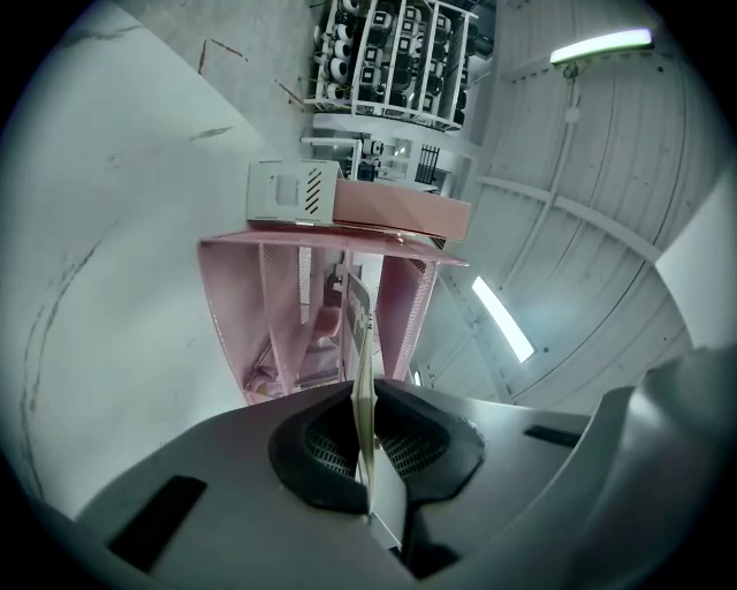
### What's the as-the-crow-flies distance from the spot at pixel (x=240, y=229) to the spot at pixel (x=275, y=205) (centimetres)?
Roughly 6.0 cm.

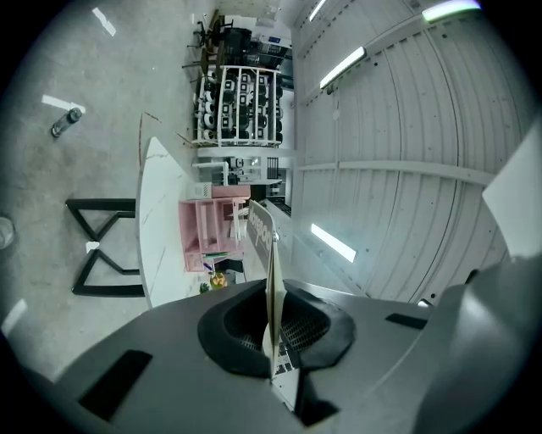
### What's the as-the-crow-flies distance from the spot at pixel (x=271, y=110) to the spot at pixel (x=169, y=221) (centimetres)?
Roughly 345.0 cm.

